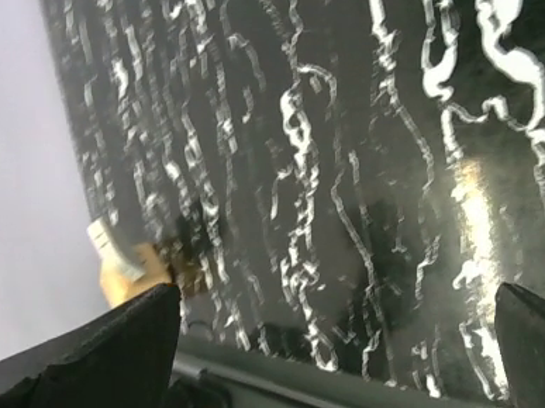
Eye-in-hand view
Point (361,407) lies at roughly 38 centimetres from the camera.
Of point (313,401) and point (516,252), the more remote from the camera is point (313,401).
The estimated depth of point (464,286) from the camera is 28 centimetres.
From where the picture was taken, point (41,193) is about 85 centimetres away.
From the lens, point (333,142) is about 35 centimetres away.
